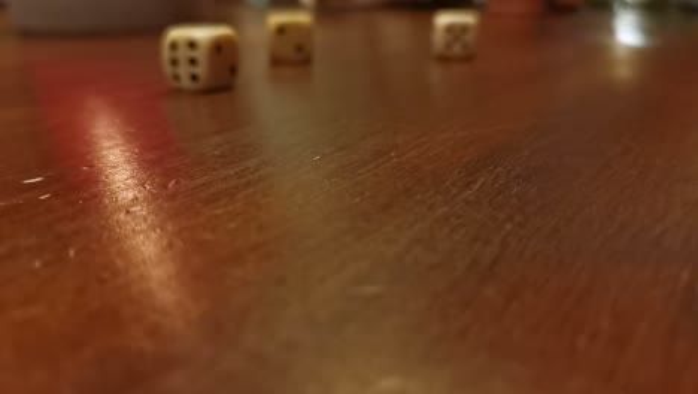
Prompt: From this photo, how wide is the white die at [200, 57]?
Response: 17 millimeters

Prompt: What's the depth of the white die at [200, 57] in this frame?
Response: Estimated at 271 millimeters.

